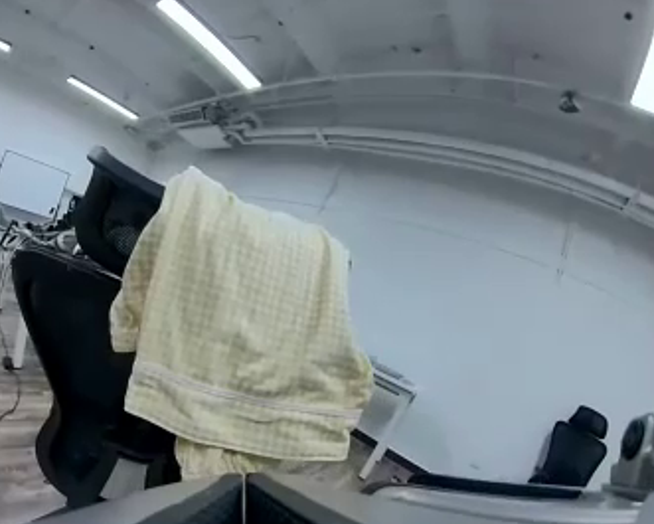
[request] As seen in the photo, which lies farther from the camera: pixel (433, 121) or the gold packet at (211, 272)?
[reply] not found
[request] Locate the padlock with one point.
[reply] not visible
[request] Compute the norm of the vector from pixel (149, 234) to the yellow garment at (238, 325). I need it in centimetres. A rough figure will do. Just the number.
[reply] 9
